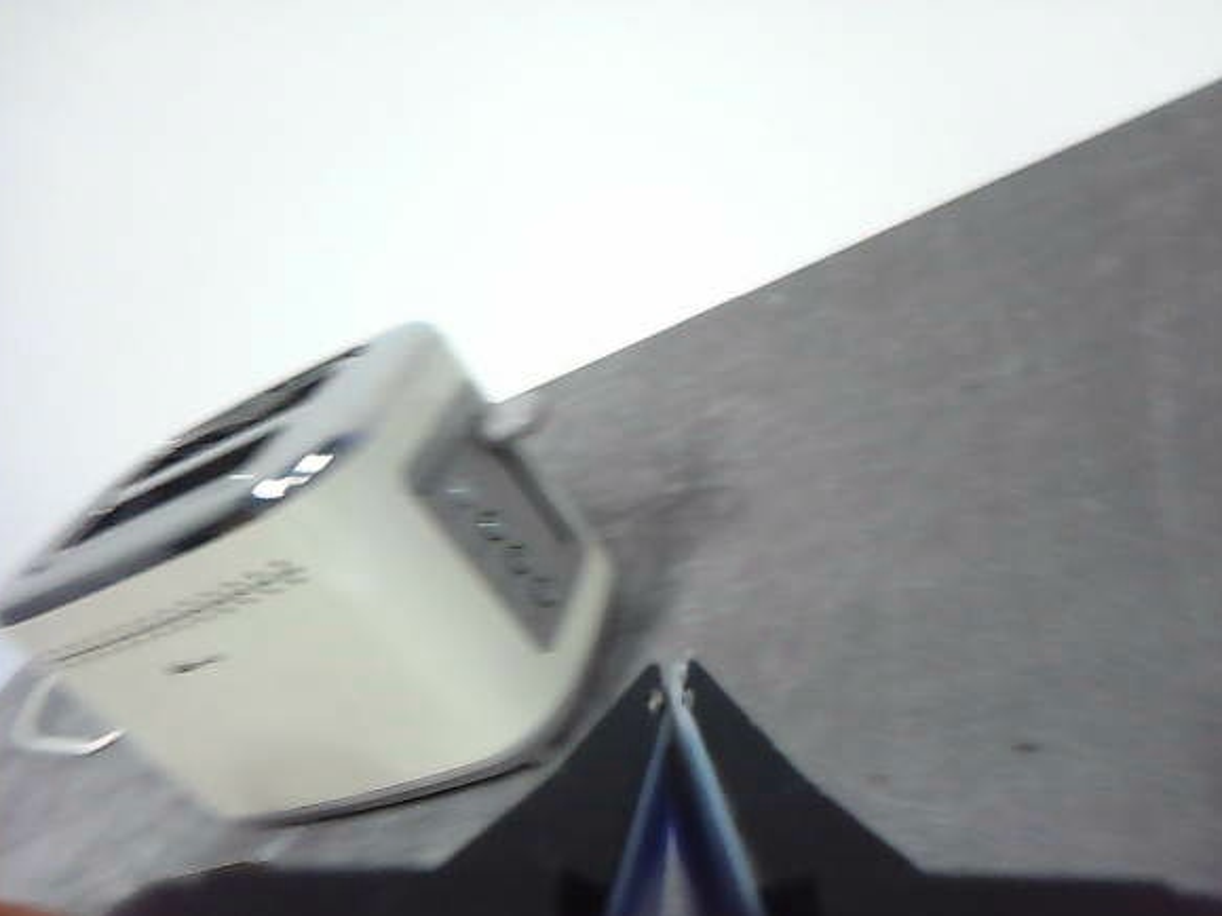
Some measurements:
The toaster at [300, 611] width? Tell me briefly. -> For the toaster at [300, 611], the width is 0.247m.
